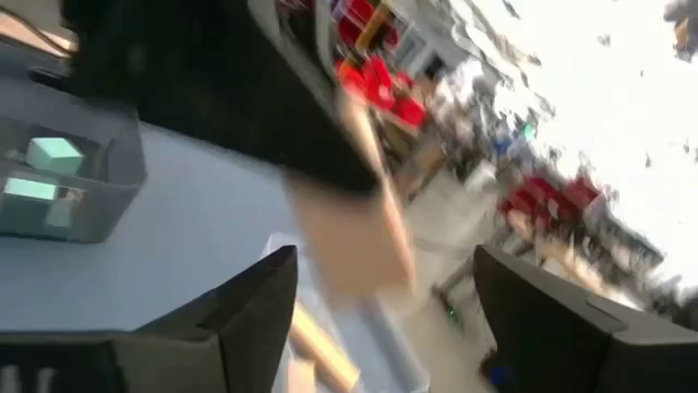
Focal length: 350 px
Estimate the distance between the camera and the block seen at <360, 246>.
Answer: 11 cm
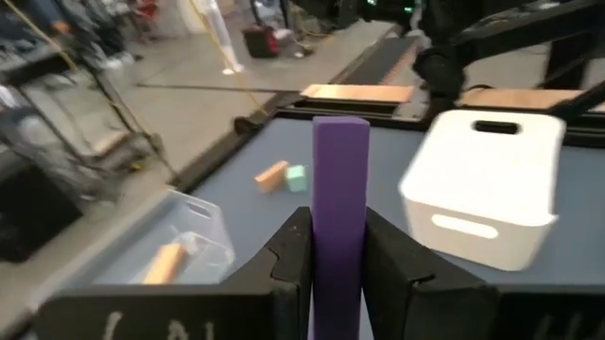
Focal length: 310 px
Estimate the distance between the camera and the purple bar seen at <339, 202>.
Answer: 8 cm
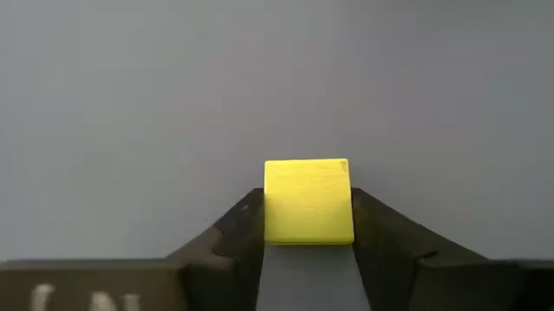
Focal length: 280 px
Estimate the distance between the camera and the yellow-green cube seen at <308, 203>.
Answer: 9 cm
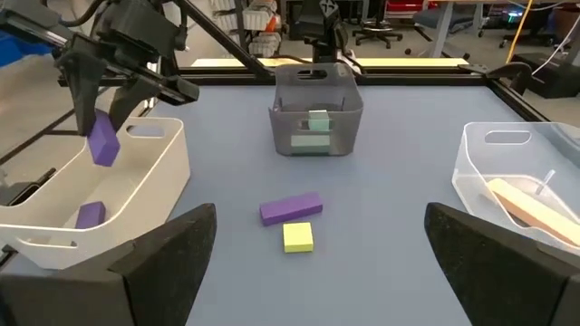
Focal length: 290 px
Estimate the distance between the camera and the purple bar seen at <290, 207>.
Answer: 35 cm
